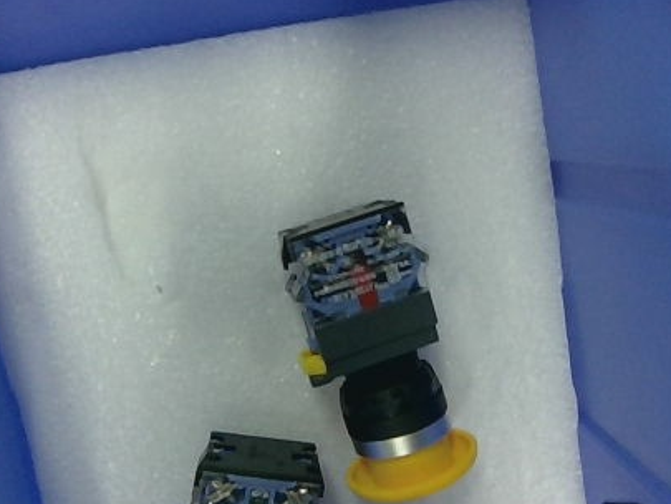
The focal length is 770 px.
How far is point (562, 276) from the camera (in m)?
0.243
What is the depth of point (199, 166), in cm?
23.1
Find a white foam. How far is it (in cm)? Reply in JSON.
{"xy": [130, 181], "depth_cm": 22.9}
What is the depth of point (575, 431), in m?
0.250
